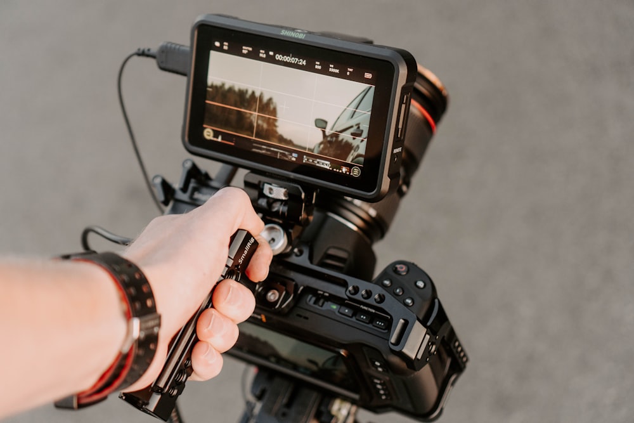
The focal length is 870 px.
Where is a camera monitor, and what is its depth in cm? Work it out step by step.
Position in the image: (297, 104)
Edge pixels: (191, 74), (402, 135)
Span in pixels = √((402 − 191)² + (135 − 74)²) = 220 px
Real span ≈ 14.5 cm
Depth = focal length × real span ÷ span in pixels = 870 × 14.5 ÷ 220 = 57.3 cm
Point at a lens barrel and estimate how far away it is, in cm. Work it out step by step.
Position in the image: (411, 161)
Edge pixels: (356, 229), (442, 84)
Span in pixels = √((442 − 356)² + (229 − 84)²) = 169 px
Real span ≈ 12.9 cm
Depth = focal length × real span ÷ span in pixels = 870 × 12.9 ÷ 169 = 66.4 cm
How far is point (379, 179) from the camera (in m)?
0.556
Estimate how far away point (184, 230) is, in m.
0.531
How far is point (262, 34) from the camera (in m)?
0.565
